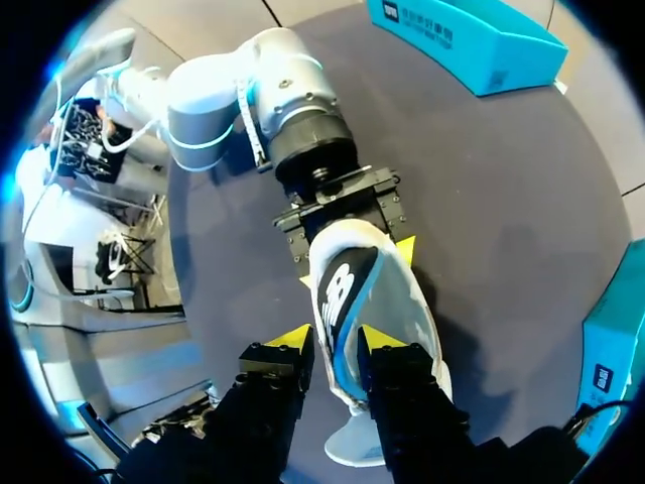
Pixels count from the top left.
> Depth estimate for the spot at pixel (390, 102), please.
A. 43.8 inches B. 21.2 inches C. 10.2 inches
C.
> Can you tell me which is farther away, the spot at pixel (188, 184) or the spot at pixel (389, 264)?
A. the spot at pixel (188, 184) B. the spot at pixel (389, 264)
A.
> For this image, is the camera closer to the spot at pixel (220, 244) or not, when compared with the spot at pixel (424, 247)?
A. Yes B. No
B.
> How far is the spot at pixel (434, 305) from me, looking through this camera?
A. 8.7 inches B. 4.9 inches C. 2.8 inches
A.
